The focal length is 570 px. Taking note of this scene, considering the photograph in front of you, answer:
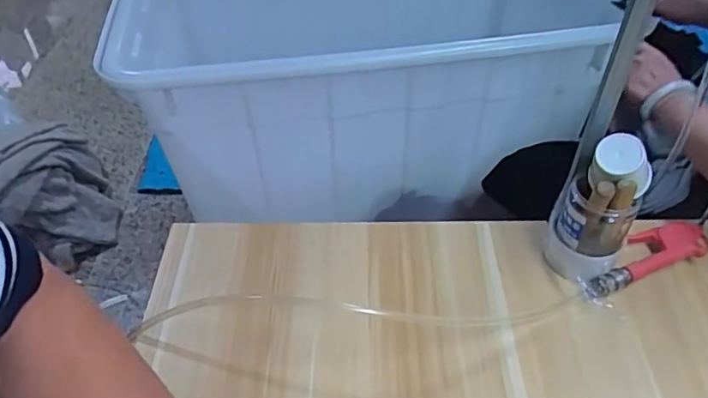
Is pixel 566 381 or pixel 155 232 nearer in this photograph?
pixel 566 381

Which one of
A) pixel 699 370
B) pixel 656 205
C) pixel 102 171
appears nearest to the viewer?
pixel 699 370

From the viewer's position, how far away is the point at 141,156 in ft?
5.912

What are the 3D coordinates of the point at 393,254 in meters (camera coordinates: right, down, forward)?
(0.050, 0.070, 0.716)

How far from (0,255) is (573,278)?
0.576m

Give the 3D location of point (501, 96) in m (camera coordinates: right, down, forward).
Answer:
(0.276, -0.192, 1.064)

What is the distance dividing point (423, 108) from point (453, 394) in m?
0.606

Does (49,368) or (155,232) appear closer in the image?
(49,368)

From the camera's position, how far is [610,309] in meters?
0.634

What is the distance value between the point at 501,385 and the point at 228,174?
70.9 cm

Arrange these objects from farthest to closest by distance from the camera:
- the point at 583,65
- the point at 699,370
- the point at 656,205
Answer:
the point at 583,65, the point at 656,205, the point at 699,370

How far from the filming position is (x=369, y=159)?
115.1cm

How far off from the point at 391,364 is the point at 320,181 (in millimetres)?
634

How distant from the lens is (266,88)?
3.053ft

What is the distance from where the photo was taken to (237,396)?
0.578 meters

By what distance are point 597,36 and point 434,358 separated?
0.675 metres

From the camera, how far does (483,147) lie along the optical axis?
118.2 centimetres

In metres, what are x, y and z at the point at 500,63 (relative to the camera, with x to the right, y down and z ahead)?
(0.251, -0.233, 0.976)

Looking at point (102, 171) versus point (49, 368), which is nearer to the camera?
point (49, 368)

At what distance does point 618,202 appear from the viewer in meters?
0.585

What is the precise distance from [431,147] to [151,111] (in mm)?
545

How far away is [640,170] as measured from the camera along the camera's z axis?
1.869ft

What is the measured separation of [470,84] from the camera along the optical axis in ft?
3.349
